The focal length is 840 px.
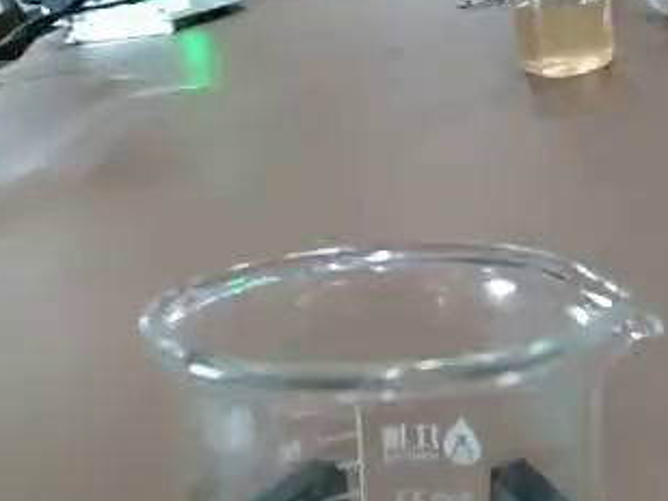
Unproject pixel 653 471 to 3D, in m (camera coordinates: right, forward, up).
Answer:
(0.088, 0.227, -0.062)

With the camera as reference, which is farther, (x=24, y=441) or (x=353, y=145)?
(x=353, y=145)

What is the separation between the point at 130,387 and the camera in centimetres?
33.5

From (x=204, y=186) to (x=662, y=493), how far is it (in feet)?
1.180

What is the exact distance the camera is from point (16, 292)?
438mm

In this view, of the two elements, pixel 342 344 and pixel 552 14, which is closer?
pixel 342 344

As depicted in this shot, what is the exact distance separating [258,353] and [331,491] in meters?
0.042

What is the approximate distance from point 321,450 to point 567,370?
32 mm

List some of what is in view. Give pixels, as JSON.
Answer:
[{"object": "empty beaker", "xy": [401, 391]}]

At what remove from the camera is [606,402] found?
25.7 centimetres

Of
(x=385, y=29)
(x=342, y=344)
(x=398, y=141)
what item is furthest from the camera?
(x=385, y=29)

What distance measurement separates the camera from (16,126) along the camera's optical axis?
762 mm

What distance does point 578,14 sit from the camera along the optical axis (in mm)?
551

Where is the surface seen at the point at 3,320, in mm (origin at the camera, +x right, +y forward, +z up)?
(-147, 413, -30)

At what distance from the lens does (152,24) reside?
106.9cm

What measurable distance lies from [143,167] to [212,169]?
0.061 m

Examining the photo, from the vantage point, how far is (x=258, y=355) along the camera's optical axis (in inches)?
5.69

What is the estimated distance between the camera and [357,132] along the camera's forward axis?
557 mm
